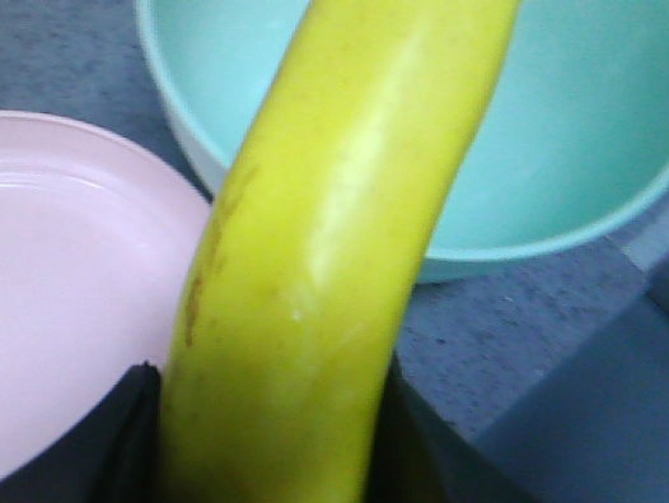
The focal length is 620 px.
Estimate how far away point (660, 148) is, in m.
0.20
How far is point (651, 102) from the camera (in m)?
0.22
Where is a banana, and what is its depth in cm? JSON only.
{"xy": [332, 196], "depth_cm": 9.6}
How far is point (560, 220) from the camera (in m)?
0.21
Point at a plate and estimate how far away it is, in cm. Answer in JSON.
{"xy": [33, 241], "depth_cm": 25.7}
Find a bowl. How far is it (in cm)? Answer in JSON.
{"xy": [575, 149], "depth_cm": 23.7}
